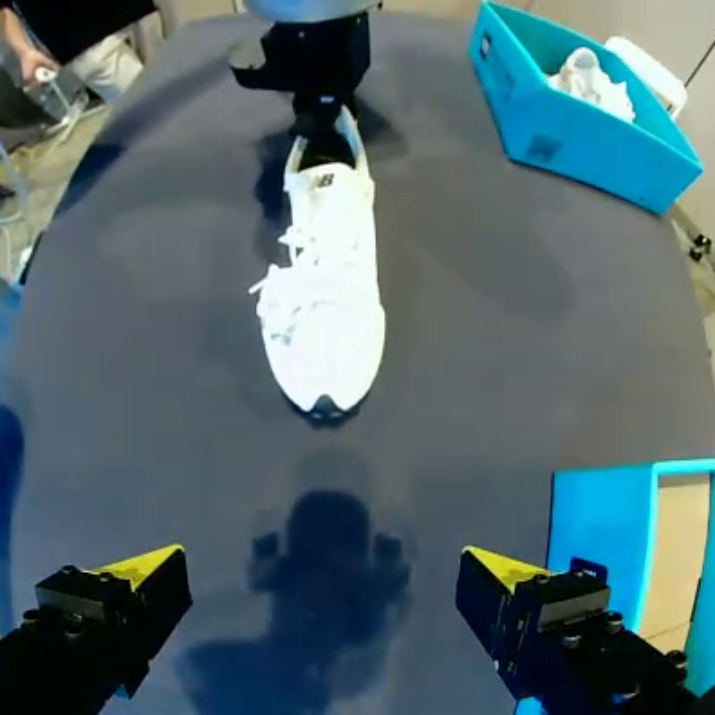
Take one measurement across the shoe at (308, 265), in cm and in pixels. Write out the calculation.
Physical size ~ 8.3 cm
Edges: (269, 269), (374, 260)
Size in pixels = sqrt((374 - 269)**2 + (269 - 260)**2) = 105 px
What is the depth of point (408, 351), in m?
0.346
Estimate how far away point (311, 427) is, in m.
0.337
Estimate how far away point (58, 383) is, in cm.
35.1
